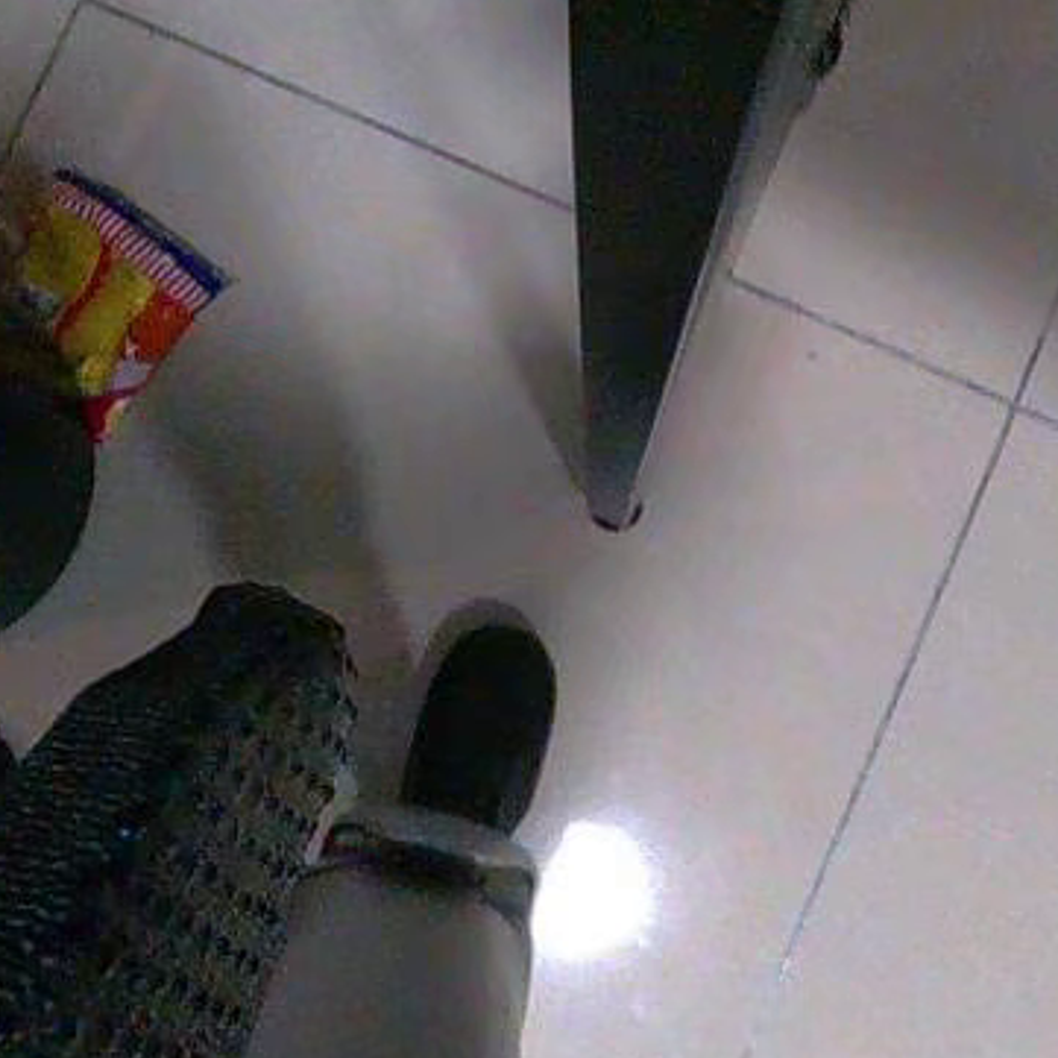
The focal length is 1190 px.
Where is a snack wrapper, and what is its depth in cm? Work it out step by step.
Position in the image: (112, 282)
Endpoints: (28, 252), (162, 357)
Size in the image = √((162 − 28)² + (357 − 252)²) = 170 px
Real size ≈ 8.4 cm
Distance from the camera = focal length × real size / size in the image = 1190 × 8.4 / 170 = 58.8 cm
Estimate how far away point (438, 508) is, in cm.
61.7
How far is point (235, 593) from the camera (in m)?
0.098
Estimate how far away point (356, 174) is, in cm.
62.2
